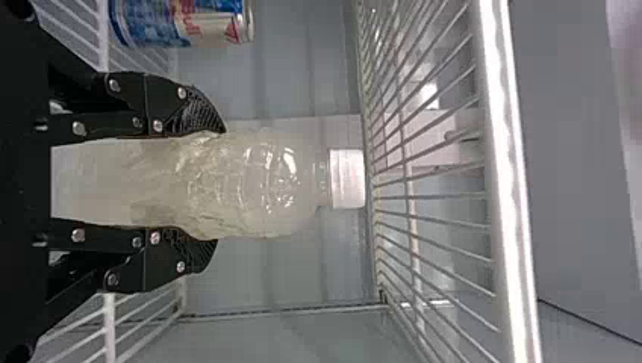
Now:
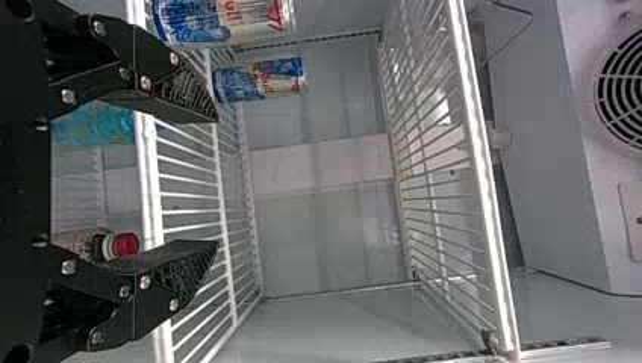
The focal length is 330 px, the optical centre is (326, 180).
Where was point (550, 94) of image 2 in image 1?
[575, 68]
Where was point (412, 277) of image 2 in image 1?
[379, 298]
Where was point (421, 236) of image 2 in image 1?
[393, 247]
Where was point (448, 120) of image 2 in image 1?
[437, 104]
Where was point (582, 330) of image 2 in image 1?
out of view
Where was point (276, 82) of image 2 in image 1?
[204, 22]
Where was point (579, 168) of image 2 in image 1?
[611, 168]
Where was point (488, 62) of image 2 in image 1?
hidden
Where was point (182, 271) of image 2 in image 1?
on the gripper
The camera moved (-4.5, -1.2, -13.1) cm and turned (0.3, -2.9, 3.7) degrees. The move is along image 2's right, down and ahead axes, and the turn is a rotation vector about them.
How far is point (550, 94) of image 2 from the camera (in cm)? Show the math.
Same point in image 1: (575, 68)
Lens distortion: small
Without the rotation = (575, 68) rotated by (-0.3, 2.9, -3.7) degrees = (594, 48)
Shift in y = 48 - 94 = -46 px
Pixels from centre = 48 - 180 = -132 px
Depth = (focal length × move down - pixels from centre × move ahead) / shift = (330 × (-1.2) - (-132) × (-13.1)) / (-46) = (-396 - 1729.2) / (-46) = -2125.2 / (-46) = 46.2 cm
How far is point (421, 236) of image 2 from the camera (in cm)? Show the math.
Same point in image 1: (393, 247)
Lens distortion: small
Without the rotation = (393, 247) rotated by (-0.3, 2.9, -3.7) degrees = (415, 245)
Shift in y = 245 - 236 = 9 px, too small to triangulate
Depth by eye ≈ 56.3 cm
